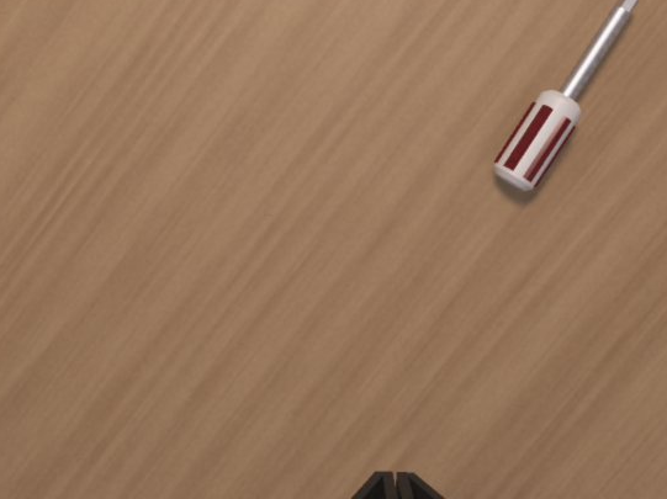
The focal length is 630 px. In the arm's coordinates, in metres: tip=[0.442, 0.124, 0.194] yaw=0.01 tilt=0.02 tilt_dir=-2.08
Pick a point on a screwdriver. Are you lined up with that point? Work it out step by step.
Screwdriver: pixel (556, 110)
Where the gripper would land: (366, 243)
Gap right in the image: about 0.096 m
Gap up in the image: about 0.079 m
Image right, in the arm's axes = (cos(yaw), sin(yaw)) = (cos(0.01), sin(0.01)) = (1.000, 0.010)
Image up, in the arm's axes = (-sin(yaw), cos(yaw)) = (-0.010, 1.000)
Move = gap right * image right + gap up * image up = 0.096 * (1.000, 0.010) + 0.079 * (-0.010, 1.000) = (0.095, 0.080) m
New position = tip + move = (0.442, 0.124) + (0.095, 0.080) = (0.537, 0.204) m
Distance to move = sqrt(0.095^2 + 0.080^2) = 0.124 m
Lined up (within 0.02 m)? 0.124 >= 0.02, so no
